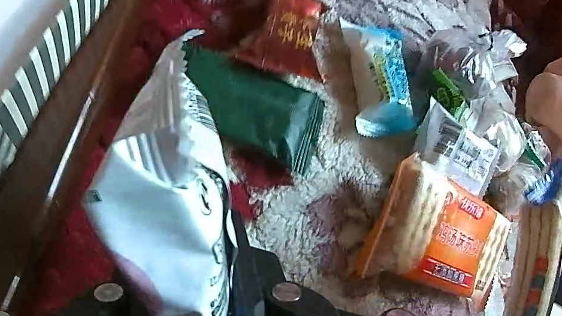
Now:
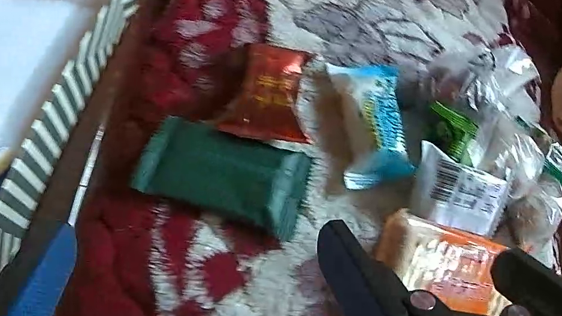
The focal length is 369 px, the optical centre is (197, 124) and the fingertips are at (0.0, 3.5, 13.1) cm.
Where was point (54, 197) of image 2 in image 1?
[56, 107]
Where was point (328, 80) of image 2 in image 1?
[339, 33]
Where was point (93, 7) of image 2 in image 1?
out of view
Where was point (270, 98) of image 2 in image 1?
[292, 35]
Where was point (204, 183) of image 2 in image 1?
[219, 110]
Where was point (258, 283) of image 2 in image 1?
[269, 218]
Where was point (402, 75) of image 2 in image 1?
[405, 43]
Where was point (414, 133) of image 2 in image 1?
[414, 96]
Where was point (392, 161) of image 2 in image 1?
[399, 114]
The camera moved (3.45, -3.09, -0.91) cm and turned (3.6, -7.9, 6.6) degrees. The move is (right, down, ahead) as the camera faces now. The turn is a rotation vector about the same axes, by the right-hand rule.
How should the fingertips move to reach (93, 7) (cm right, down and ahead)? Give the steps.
In image 1: out of view, so can't triangulate
Estimated depth ≈ 25.4 cm
Right of the camera ≈ -7.6 cm
Down from the camera ≈ -8.6 cm
Offset = (right, down, depth) − fingertips = (-7.6, -8.6, 25.4) − (0.0, 3.5, 13.1) = (-7.6, -12.1, 12.3) cm
Between the fingers? no
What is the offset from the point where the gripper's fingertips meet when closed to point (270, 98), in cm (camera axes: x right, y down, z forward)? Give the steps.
In image 1: (292, 35)
Lens distortion: small
With the camera's turn undone = (292, 35) rotated by (-3.6, 7.9, -6.6) degrees = (337, 42)
Shift in x = 337 − 270 = 67 px
Pixels from centre = 337 − 197 = 140 px
Depth = (focal length × move right − pixels from centre × move ahead) / shift = (369 × 3.45 − 140 × (-0.91)) / 67 = (1273.05 − (-127.4)) / 67 = 1400.45 / 67 = 20.9 cm
Right of the camera = (x − centre x) × depth / focal length = (270 − 197) × 20.9 / 369 = 4.1 cm
Down from the camera = (y − centre y) × depth / focal length = (98 − 124) × 20.9 / 369 = -1.5 cm
Offset = (right, down, depth) − fingertips = (4.1, -1.5, 20.9) − (0.0, 3.5, 13.1) = (4.1, -5.0, 7.8) cm
Between the fingers? no
